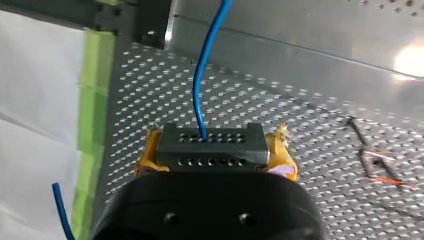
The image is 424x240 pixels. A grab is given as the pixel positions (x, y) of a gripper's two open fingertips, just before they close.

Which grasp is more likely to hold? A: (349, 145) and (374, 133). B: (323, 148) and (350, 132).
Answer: A

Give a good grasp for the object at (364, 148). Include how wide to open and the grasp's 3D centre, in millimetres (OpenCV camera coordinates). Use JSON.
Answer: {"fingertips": [[351, 145], [372, 133]], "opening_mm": 30, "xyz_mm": [207, 22, 412]}

